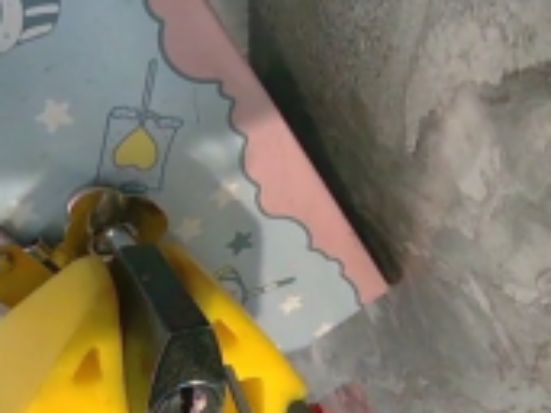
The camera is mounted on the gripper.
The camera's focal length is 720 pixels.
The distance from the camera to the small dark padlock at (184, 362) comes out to 0.110 m.
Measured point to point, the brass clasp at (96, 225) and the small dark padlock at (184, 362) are 0.054 m apart.
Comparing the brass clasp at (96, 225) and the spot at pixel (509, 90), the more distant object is the brass clasp at (96, 225).
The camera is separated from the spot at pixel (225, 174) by 0.164 m.
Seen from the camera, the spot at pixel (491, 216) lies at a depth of 0.124 m.
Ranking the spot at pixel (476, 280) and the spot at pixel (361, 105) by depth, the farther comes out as the spot at pixel (361, 105).
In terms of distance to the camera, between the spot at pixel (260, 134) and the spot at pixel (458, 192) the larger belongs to the spot at pixel (260, 134).
